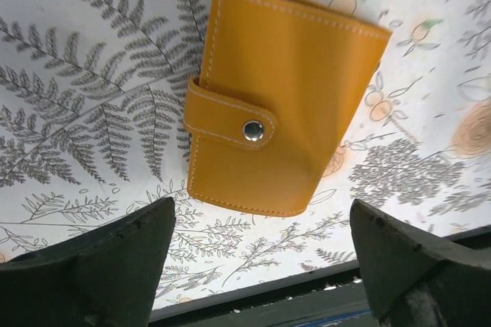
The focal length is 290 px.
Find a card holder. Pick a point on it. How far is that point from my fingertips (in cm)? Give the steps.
Where the fingertips would meet: pixel (259, 203), depth ≈ 14.9 cm
Card holder: pixel (293, 54), depth ≈ 11.8 cm
Forward = object depth - fingertip depth = 11.8 - 14.9 = -3.1 cm
Right of the fingertips ≈ 1.4 cm
Down from the fingertips ≈ -6.4 cm
Total distance = √(forward² + right² + down²) = √((-3.1)² + 1.4² + (-6.4)²) = 7.2 cm
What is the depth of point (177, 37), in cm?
12.4
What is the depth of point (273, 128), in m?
0.133
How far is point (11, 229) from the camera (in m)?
0.170
